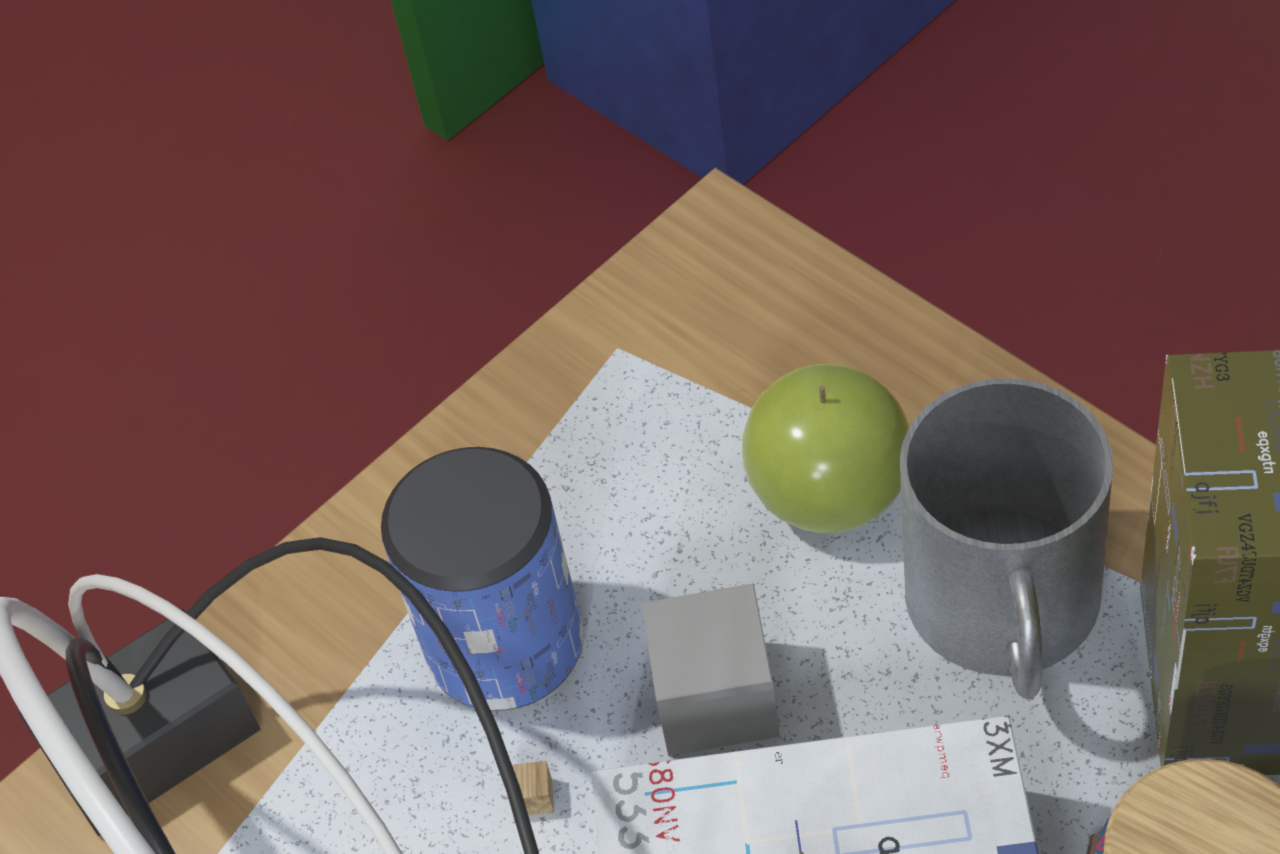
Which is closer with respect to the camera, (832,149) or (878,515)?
(878,515)

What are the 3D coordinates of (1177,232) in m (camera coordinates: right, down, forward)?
(0.483, -0.175, 2.081)

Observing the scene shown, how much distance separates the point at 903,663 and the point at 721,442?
15.2cm

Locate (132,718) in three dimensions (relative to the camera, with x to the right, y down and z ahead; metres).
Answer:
(-0.224, 0.128, 1.022)

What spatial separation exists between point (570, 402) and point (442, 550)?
19.6 cm

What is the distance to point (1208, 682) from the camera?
3.054ft

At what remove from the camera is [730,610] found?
1013 millimetres

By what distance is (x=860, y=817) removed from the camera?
0.932 m

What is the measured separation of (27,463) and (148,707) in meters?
1.102

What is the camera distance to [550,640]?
1.024m

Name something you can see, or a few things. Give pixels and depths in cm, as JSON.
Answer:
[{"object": "block", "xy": [535, 786], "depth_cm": 101.0}, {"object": "mug", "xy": [1005, 493], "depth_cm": 107.1}]

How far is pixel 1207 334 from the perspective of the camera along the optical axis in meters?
2.010

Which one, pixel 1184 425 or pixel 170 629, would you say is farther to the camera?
pixel 170 629

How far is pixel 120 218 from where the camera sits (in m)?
2.238

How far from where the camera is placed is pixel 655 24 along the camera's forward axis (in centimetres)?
205.5

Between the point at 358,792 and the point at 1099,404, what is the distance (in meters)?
1.329

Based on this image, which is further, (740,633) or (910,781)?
(740,633)

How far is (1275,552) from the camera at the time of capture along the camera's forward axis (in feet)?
2.809
